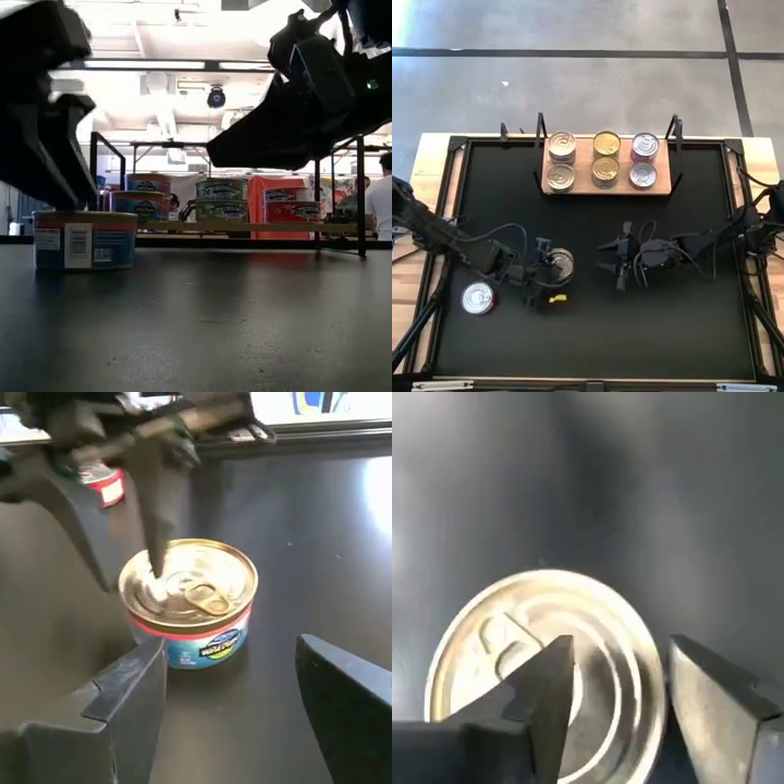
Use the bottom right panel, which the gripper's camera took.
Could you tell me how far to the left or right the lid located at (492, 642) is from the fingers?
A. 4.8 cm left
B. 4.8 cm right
A. 4.8 cm left
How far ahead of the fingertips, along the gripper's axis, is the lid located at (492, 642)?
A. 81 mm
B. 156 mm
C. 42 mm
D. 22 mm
D. 22 mm
